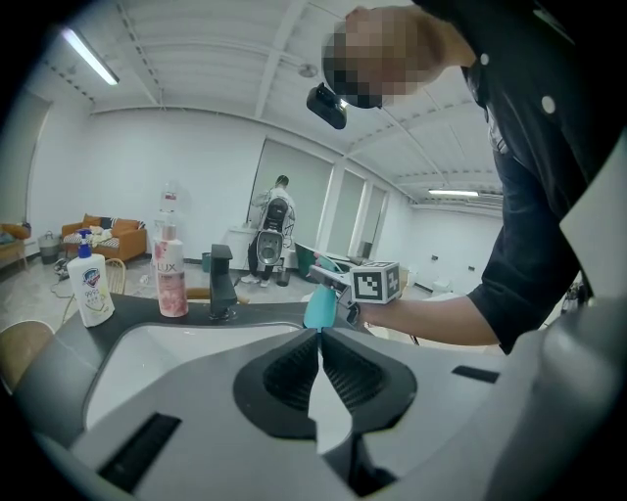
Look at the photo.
Q: Report the point-to-point distance between the spot at pixel (309, 200) and the spot at pixel (355, 239). Measure in centimeters.
A: 158cm
Q: What's the straight distance from the spot at pixel (207, 261) over to the spot at pixel (339, 218)? Measure in centimeters.
A: 286cm
Q: For this image, determine the depth of the spot at pixel (207, 261). Measure in centimeters.
A: 207cm
Q: what is distance of the spot at pixel (339, 218) to the camera
Measure in centimeters.
A: 344cm
Q: Which object has the greater depth, the spot at pixel (309, 200) or the spot at pixel (398, 189)?
A: the spot at pixel (398, 189)
Q: What depth would a depth sensor at the camera report for the spot at pixel (264, 284)? Measure in centimeters.
A: 216cm
Q: How far does the camera sit from the spot at pixel (244, 209)? Measure in centimeters.
A: 251cm
Q: distance from the spot at pixel (244, 209) to the spot at pixel (398, 189)? Measure in centimeters.
A: 422cm
